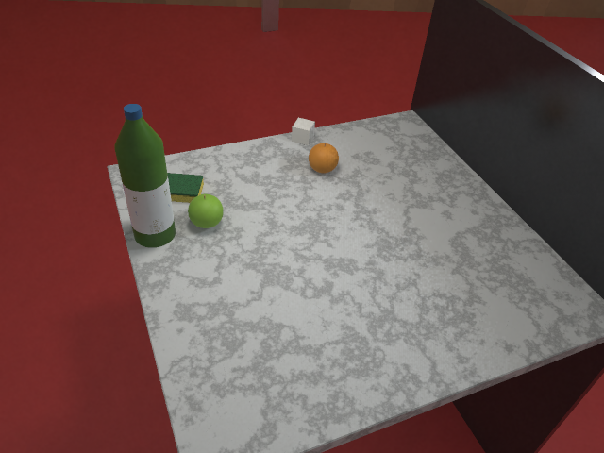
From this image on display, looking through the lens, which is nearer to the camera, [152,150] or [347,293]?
[152,150]

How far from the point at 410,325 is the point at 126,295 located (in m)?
1.311

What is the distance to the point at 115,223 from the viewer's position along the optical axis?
2.292m

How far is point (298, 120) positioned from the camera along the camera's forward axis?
1.439m

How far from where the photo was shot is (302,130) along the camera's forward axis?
1414 millimetres

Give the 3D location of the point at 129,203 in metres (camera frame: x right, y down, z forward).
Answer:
(-0.341, -0.046, 1.065)

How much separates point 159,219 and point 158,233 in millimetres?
37

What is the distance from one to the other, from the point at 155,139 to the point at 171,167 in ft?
1.145

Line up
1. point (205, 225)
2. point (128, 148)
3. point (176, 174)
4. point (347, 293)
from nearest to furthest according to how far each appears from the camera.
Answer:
point (128, 148) < point (347, 293) < point (205, 225) < point (176, 174)

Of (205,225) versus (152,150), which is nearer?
(152,150)

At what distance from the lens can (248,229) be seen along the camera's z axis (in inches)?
47.00

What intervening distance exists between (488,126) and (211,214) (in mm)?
701

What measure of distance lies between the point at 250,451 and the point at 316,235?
19.63 inches

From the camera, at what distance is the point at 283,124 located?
9.575ft

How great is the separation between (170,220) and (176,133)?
177.9cm

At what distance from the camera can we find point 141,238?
1.123m

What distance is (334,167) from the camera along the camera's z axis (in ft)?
4.378

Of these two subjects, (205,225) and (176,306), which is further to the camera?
(205,225)

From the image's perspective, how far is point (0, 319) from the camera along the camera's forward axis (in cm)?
190.8

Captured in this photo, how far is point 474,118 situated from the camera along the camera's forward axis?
135.3 cm

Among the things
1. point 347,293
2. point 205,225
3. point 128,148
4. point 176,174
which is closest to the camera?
point 128,148

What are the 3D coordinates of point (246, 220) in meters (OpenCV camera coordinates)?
(-0.125, -0.014, 1.216)

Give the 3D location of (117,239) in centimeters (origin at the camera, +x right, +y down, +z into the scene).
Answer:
(-76.2, 5.3, 222.4)
